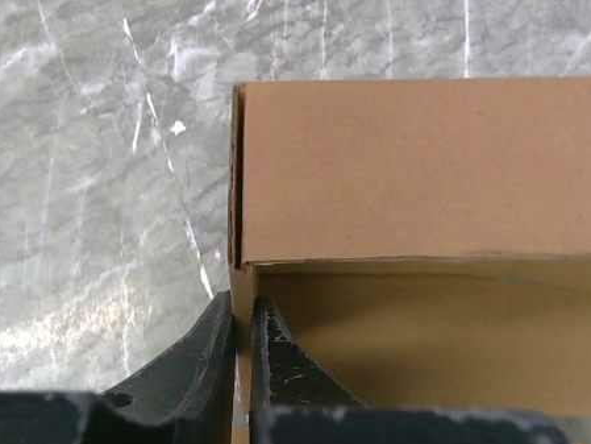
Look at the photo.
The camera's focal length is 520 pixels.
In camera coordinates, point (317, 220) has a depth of 11.6 centimetres.
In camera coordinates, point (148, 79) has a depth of 23.7 centimetres.
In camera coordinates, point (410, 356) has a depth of 20.6 centimetres.
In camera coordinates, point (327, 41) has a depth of 25.8 centimetres.
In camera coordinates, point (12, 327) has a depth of 19.9 centimetres.
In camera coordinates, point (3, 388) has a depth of 19.3 centimetres.
